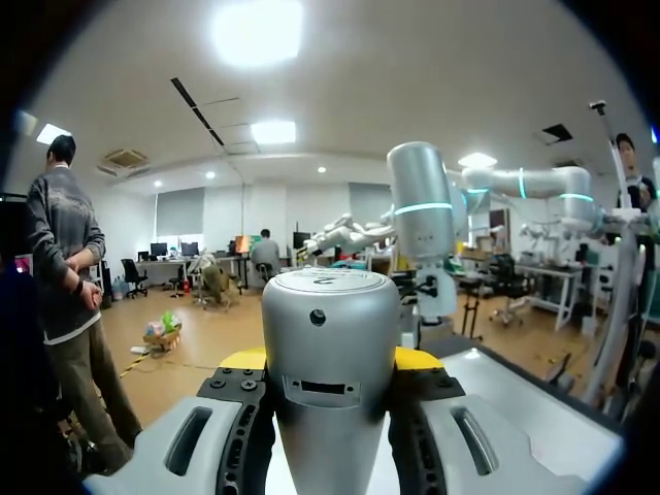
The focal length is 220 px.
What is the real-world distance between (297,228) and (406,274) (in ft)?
14.58

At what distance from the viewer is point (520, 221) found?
3916mm

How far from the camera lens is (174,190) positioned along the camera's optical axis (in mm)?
4090

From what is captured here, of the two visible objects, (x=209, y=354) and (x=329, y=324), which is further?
(x=209, y=354)

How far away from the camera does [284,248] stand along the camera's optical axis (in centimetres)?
457.6

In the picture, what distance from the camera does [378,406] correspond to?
0.07m

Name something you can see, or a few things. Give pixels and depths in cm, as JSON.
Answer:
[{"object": "probe", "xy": [330, 331], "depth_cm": 6.3}]

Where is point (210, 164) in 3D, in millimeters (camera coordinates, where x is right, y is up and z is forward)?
(-2280, 1667, 3282)

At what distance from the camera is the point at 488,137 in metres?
2.32

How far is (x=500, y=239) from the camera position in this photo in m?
4.18

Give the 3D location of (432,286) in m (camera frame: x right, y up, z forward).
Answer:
(0.145, -0.046, 0.301)

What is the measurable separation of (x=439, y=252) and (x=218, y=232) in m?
4.90

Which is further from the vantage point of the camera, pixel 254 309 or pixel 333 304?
pixel 254 309

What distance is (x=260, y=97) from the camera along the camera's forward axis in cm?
178.9

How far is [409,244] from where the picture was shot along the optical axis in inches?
12.72

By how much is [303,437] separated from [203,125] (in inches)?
123.61

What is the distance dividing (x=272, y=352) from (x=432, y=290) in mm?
283

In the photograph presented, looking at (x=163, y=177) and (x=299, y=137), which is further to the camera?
(x=163, y=177)
